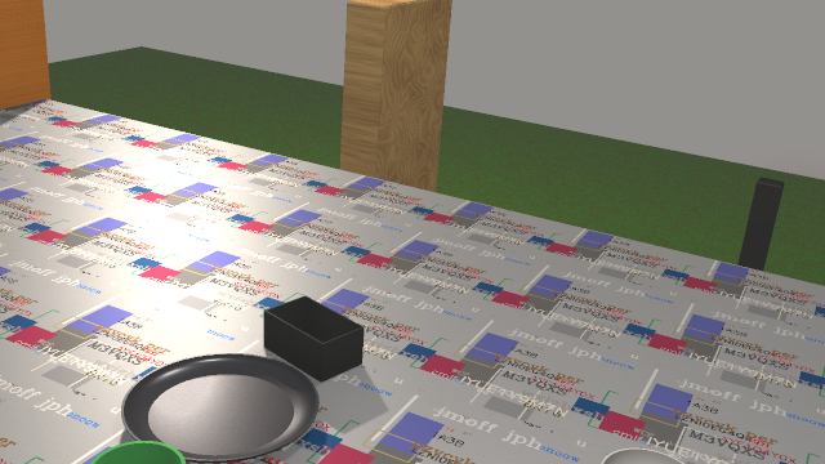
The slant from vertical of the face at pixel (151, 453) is 0°.
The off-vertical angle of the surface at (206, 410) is 90°.
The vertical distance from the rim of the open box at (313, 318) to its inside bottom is 4.2cm.
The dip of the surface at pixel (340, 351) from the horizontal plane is 90°.
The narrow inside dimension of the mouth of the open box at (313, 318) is 5.4cm.
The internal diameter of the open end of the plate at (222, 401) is 17.5cm.
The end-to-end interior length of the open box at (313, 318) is 9.0cm.
